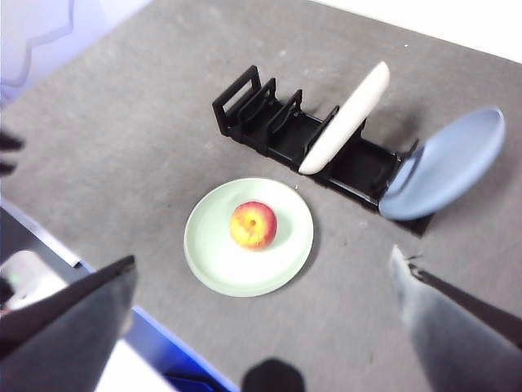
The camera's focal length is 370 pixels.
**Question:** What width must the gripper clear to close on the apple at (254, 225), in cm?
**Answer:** ~6.7 cm

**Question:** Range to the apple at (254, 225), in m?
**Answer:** ~0.528 m

